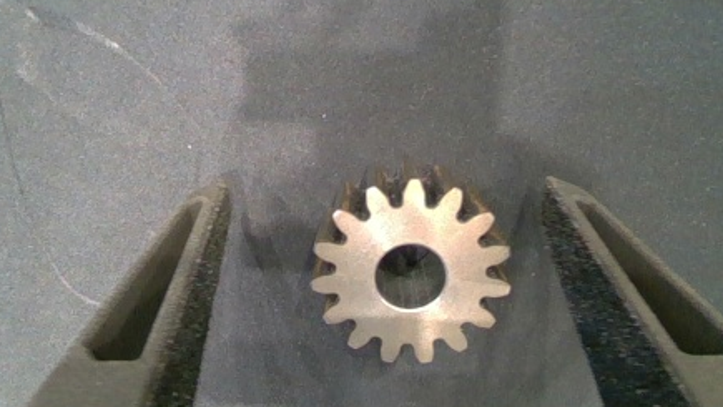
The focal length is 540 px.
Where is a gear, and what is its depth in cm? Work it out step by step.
Location: (444, 263)
Opposite edges: (314, 269), (505, 260)
Span in the image = sqrt((505 - 314)^2 + (269 - 260)^2) = 191 px
True span: about 3.8 cm
Distance = focal length * true span / span in the image = 540 * 3.8 / 191 = 10.7 cm
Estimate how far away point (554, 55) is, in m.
0.120
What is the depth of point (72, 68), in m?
0.129
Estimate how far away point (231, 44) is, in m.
0.124
